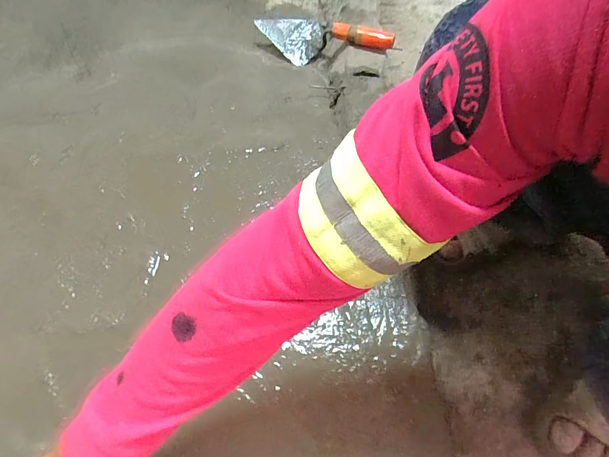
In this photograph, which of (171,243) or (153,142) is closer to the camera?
(171,243)

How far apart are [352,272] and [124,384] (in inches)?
7.59

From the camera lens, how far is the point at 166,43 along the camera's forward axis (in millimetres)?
884

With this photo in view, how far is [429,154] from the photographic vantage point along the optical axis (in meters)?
0.175

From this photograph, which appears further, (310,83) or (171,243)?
(310,83)

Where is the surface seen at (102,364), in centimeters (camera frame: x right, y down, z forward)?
(-24.8, 16.6, 44.2)

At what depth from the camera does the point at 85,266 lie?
0.507 m

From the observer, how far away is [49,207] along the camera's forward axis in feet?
1.822

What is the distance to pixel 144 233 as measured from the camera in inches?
21.18

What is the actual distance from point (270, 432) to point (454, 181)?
0.355m

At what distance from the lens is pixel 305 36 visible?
2.727 feet

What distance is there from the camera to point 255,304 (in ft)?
0.735

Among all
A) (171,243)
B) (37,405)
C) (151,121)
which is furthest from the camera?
(151,121)

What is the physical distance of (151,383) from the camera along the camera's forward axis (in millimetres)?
255

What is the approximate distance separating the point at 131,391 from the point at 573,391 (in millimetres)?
519

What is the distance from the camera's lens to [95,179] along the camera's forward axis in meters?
0.585

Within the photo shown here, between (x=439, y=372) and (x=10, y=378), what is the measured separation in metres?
0.545

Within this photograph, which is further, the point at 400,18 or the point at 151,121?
the point at 400,18

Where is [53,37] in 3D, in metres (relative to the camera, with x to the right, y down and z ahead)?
(-0.612, -0.465, 0.857)

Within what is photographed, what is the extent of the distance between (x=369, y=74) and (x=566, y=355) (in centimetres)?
57.4

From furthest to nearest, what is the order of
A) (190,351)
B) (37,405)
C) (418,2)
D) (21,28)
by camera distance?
(418,2) > (21,28) > (37,405) > (190,351)

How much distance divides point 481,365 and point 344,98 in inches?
19.97

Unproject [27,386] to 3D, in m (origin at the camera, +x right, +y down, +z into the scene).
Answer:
(-0.330, 0.189, 0.428)
